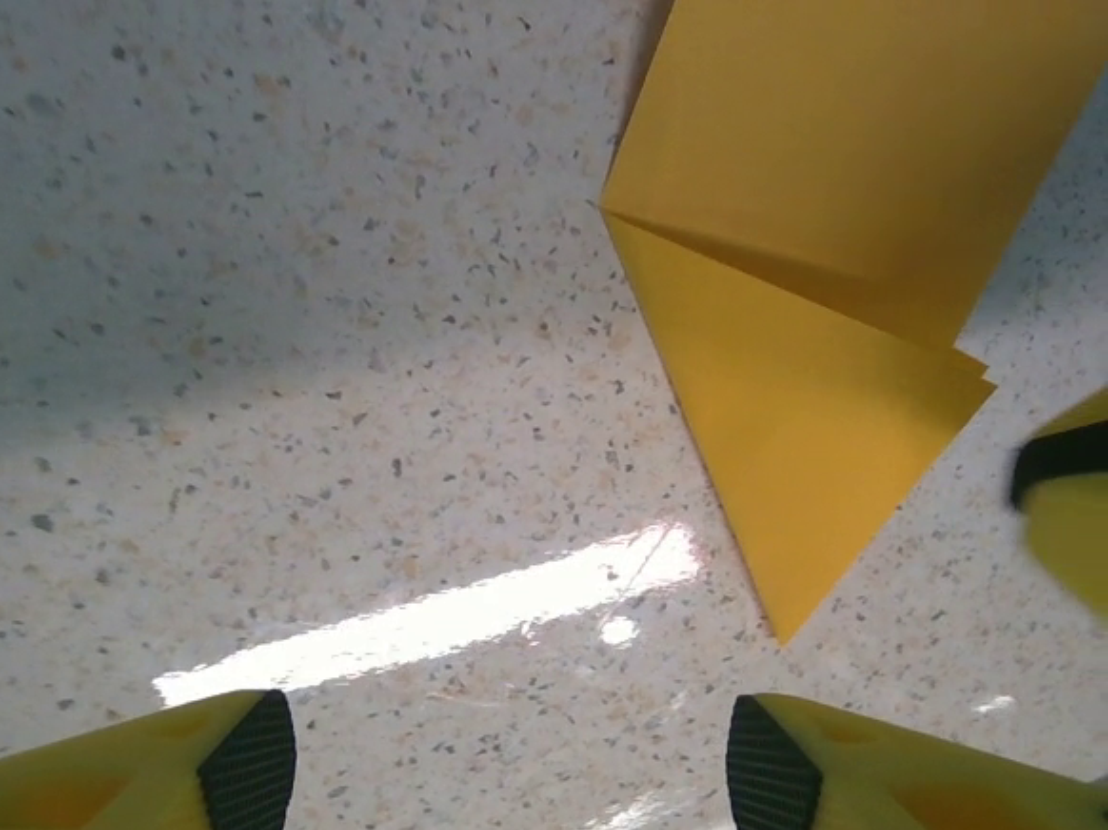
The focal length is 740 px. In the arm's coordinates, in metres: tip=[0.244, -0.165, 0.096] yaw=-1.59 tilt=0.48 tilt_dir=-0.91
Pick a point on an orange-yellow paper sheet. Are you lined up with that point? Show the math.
Orange-yellow paper sheet: pixel (831, 166)
Spot straight below the gripper: (373, 541)
Offset right in the picture ≈ 0.119 m
Offset up in the picture ≈ 0.089 m
Picture right, in the arm's axes = (cos(yaw), sin(yaw)) = (cos(-1.59), sin(-1.59)) = (-0.019, -1.000)
Picture up, in the arm's axes = (-sin(yaw), cos(yaw)) = (1.000, -0.019)
Move = offset right × picture right + offset up × picture up = 0.119 × (-0.019, -1.000) + 0.089 × (1.000, -0.019) = (0.087, -0.121) m
New position = tip + move = (0.244, -0.165) + (0.087, -0.121) = (0.331, -0.286) m
Length of the move = √(0.087² + (-0.121)²) = 0.149 m
Lined up (within 0.02 m)? 0.149 ≥ 0.02, so no
